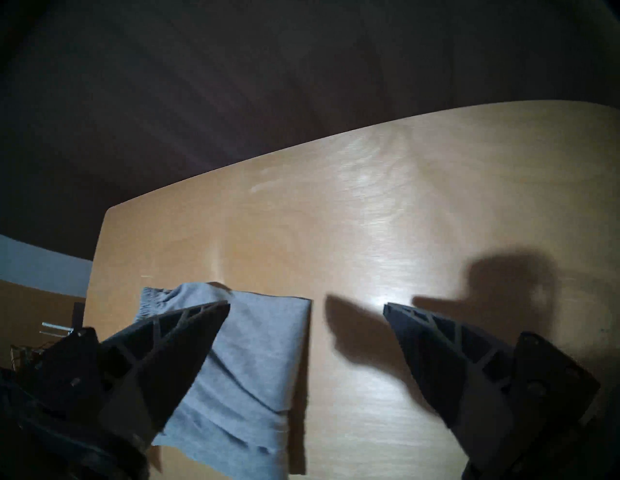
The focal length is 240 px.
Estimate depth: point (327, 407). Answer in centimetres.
~17.2 centimetres.

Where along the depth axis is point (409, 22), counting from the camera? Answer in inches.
~20.1 inches.

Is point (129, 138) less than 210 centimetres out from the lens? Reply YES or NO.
YES.

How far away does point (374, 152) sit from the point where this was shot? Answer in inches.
~8.4 inches.

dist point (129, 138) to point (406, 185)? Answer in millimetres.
~1351 millimetres.

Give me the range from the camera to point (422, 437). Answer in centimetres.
~13.6 centimetres.

